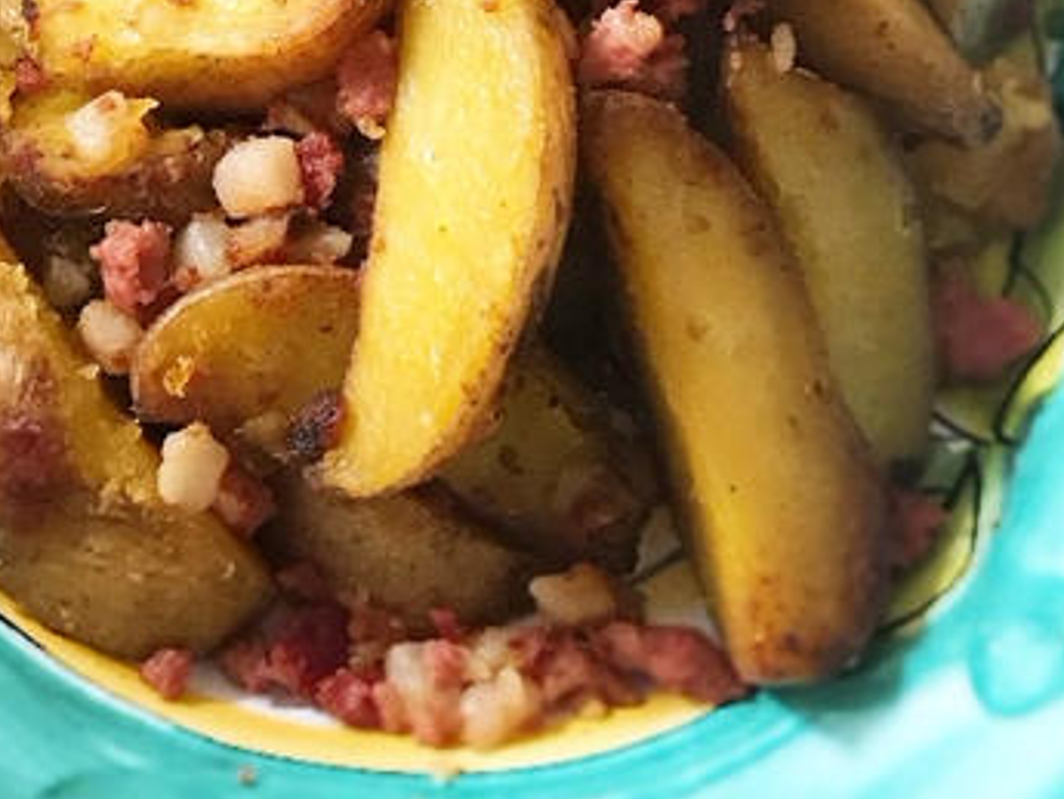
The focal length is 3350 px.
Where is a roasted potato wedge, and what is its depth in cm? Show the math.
Position in the image: (738, 399)
Endpoints: (639, 97), (831, 670)
Apparent size = √((831 − 639)² + (670 − 97)²) = 604 px
Physical size ≈ 7.6 cm
Depth = focal length × physical size ÷ apparent size = 3350 × 7.6 ÷ 604 = 42.2 cm
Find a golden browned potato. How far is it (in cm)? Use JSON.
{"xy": [457, 208], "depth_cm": 41.7}
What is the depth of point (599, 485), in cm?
43.4
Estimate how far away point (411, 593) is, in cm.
43.5
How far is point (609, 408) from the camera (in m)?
0.442
